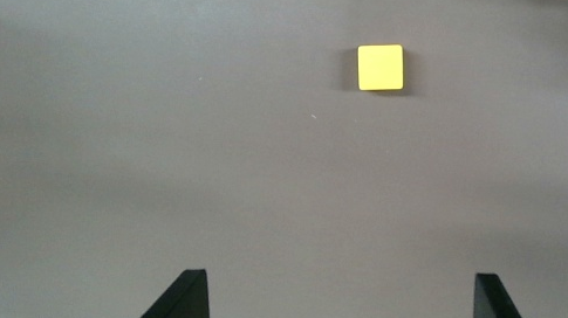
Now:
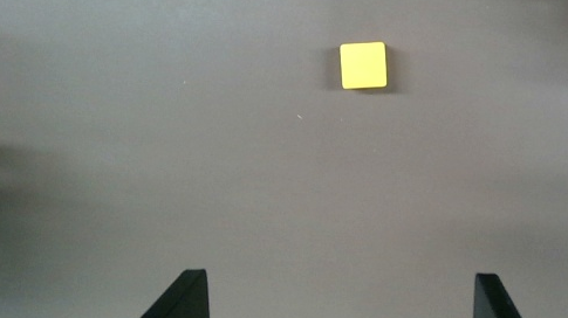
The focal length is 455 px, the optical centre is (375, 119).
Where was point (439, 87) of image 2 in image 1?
[453, 91]
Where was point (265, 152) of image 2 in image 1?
[278, 150]
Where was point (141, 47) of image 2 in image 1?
[158, 42]
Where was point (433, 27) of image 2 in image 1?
[450, 31]
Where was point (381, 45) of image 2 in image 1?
[399, 47]
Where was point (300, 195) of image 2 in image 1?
[311, 194]
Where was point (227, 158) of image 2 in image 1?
[240, 155]
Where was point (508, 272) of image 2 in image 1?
[516, 277]
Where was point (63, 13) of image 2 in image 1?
[83, 6]
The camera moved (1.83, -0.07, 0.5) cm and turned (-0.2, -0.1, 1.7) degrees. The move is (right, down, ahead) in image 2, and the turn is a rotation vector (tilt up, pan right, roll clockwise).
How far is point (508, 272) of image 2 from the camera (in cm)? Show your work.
Match in image 1: (516, 277)
Lens distortion: small
Without the rotation = (516, 277) rotated by (0.2, 0.1, -1.7) degrees = (521, 271)
Disparity in x = 521 - 508 = 13 px
Pixels from centre = 521 - 375 = 146 px
Depth = (focal length * move right - pixels from centre * move ahead) / disparity = (455 * 1.83 - 146 * 0.5) / 13 = (832.65 - 73) / 13 = 759.65 / 13 = 58.4 cm
